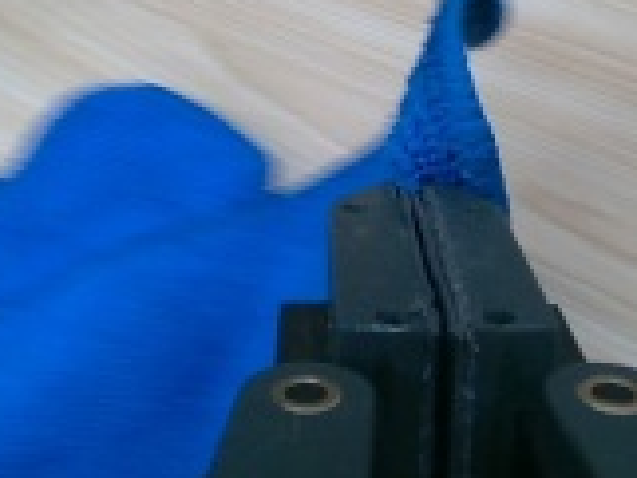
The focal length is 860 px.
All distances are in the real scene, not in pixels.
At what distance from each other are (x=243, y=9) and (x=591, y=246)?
11.0 cm

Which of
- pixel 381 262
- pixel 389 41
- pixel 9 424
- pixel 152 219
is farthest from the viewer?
pixel 389 41

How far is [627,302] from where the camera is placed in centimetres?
17.7

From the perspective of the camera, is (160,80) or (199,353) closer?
(199,353)

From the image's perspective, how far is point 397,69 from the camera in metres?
0.21

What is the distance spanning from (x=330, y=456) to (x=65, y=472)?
11.7 centimetres

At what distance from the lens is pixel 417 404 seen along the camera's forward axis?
0.08m

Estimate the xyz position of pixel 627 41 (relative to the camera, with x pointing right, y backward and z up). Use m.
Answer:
(0.077, -0.210, 0.049)

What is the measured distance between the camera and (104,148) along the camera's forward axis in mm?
203

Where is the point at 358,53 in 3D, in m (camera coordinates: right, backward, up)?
(0.010, -0.217, 0.047)

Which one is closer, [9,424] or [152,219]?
[9,424]

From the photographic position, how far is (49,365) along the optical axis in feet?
0.56

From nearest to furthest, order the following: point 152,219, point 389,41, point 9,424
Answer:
1. point 9,424
2. point 152,219
3. point 389,41

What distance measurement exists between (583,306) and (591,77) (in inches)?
2.43

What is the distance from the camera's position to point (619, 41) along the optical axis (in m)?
0.21

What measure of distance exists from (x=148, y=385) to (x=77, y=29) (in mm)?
110

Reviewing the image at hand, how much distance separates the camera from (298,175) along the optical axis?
0.20m

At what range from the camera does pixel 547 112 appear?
0.664 feet

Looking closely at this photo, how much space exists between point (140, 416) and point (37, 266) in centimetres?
4.7

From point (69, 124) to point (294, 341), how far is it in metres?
0.14

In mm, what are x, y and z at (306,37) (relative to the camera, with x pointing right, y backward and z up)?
(-3, -222, 53)

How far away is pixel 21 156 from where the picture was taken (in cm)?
20.8
